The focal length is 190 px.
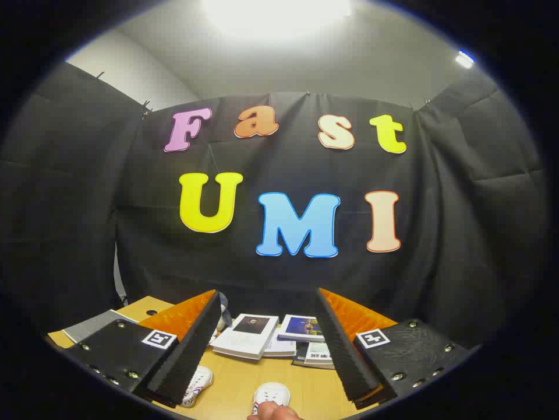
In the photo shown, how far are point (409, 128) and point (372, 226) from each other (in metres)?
0.646

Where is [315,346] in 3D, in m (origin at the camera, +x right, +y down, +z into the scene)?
(0.114, 0.448, 0.410)

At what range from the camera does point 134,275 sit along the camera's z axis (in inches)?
31.57

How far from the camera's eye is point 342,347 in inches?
2.71

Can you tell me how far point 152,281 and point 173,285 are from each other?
0.500 ft

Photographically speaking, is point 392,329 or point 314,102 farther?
point 314,102

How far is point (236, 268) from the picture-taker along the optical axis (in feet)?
2.466

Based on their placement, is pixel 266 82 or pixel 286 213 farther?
pixel 266 82

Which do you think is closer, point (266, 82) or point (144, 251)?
point (144, 251)

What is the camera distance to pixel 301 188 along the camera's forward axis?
0.775 m

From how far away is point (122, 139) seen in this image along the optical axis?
92.8cm

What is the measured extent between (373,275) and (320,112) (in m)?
0.888

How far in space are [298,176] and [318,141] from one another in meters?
0.215

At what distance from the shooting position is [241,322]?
1.832 feet

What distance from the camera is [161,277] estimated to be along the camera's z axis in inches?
30.72

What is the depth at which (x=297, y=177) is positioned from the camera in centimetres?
78.4

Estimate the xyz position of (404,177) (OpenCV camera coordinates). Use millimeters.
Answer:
(565, -172, 719)

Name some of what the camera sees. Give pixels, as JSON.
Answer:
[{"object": "wooden table", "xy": [235, 388]}]
